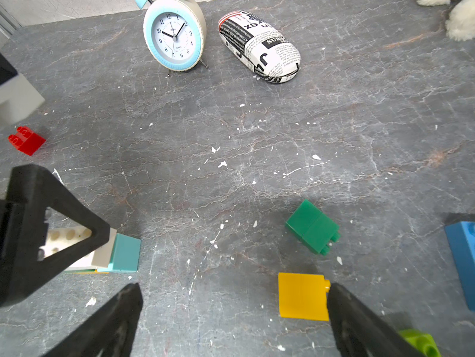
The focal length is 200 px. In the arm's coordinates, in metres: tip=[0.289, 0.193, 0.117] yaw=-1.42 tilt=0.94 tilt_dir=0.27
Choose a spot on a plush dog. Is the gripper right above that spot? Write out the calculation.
Plush dog: at (473, 15)
Spot straight below the gripper: (256, 290)
Error right in the picture: about 0.283 m
Error up in the picture: about 0.282 m
Picture right, in the arm's axes = (cos(yaw), sin(yaw)) = (cos(-1.42), sin(-1.42)) = (0.150, -0.989)
Picture up, in the arm's axes = (-sin(yaw), cos(yaw)) = (0.989, 0.150)
Move = error right * picture right + error up * picture up = 0.283 * (0.150, -0.989) + 0.282 * (0.989, 0.150) = (0.321, -0.238) m
New position = tip + move = (0.289, 0.193) + (0.321, -0.238) = (0.610, -0.045) m
Length of the move = sqrt(0.321^2 + (-0.238)^2) = 0.400 m
Lined up (within 0.02 m)? 0.400 >= 0.02, so no
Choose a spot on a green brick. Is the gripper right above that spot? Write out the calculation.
Green brick: at (315, 229)
Spot straight below the gripper: (256, 290)
Error right in the picture: about 0.060 m
Error up in the picture: about 0.048 m
Picture right, in the arm's axes = (cos(yaw), sin(yaw)) = (cos(-1.42), sin(-1.42)) = (0.150, -0.989)
Picture up, in the arm's axes = (-sin(yaw), cos(yaw)) = (0.989, 0.150)
Move = error right * picture right + error up * picture up = 0.060 * (0.150, -0.989) + 0.048 * (0.989, 0.150) = (0.056, -0.052) m
New position = tip + move = (0.289, 0.193) + (0.056, -0.052) = (0.345, 0.141) m
Length of the move = sqrt(0.056^2 + (-0.052)^2) = 0.076 m
Lined up (within 0.02 m)? 0.076 >= 0.02, so no
